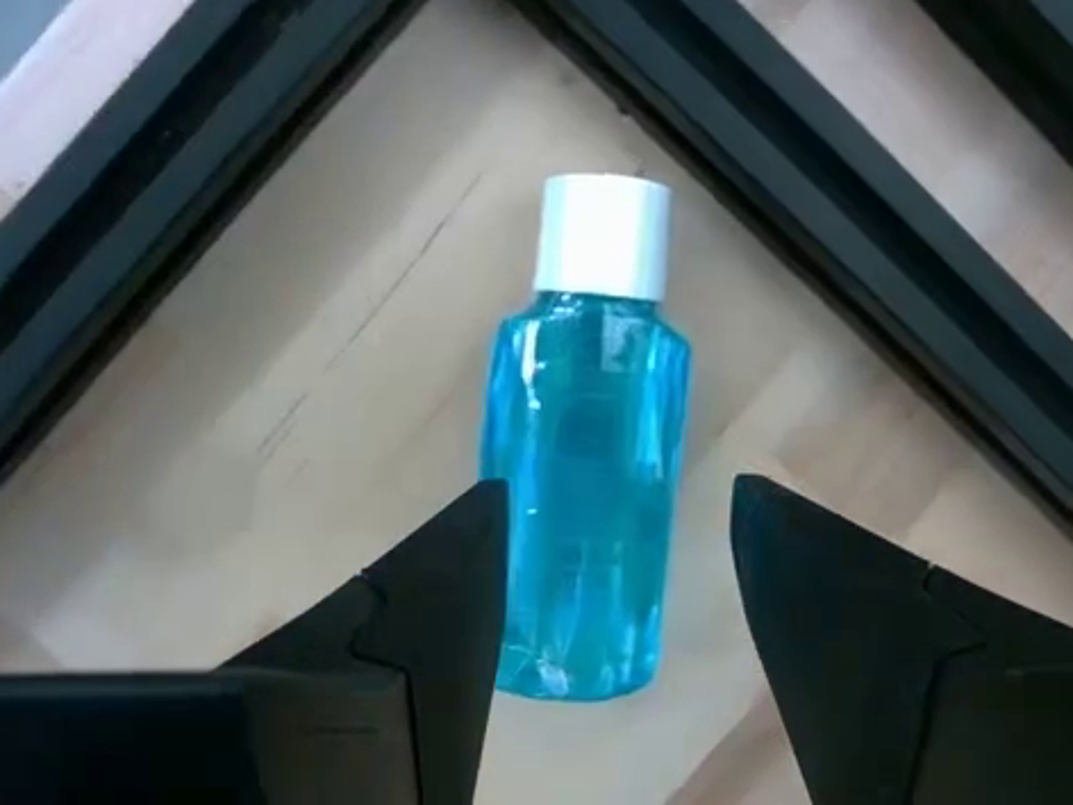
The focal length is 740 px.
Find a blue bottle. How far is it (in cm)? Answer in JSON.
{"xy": [592, 360], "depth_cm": 12.3}
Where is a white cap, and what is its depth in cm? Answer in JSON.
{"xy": [605, 210], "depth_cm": 12.3}
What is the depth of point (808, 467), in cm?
14.9
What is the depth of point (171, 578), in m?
0.14
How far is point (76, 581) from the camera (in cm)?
13.9
